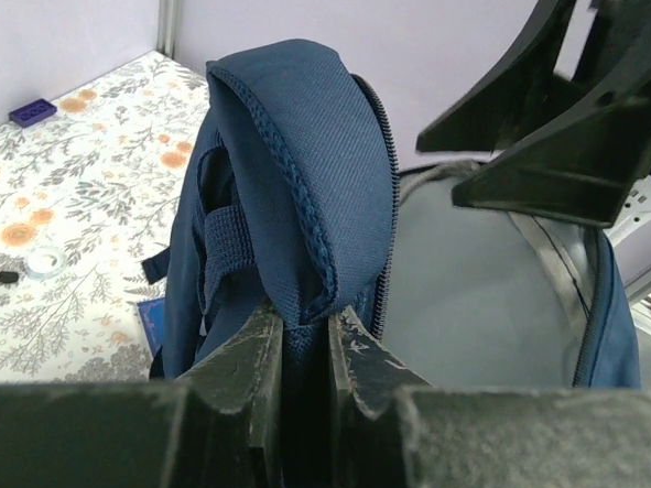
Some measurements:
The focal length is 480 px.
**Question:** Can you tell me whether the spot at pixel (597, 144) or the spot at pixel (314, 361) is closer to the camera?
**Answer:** spot at pixel (314, 361)

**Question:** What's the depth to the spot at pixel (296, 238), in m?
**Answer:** 0.125

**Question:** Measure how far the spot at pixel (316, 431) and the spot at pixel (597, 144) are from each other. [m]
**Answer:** 0.191

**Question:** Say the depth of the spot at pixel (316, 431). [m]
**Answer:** 0.111

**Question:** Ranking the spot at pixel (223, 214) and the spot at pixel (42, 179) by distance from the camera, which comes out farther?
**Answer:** spot at pixel (42, 179)

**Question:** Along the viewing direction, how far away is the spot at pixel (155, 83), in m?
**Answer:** 0.903

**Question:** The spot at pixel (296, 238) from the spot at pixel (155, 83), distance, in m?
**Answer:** 0.896

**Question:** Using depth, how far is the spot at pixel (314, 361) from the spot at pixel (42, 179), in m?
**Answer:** 0.708

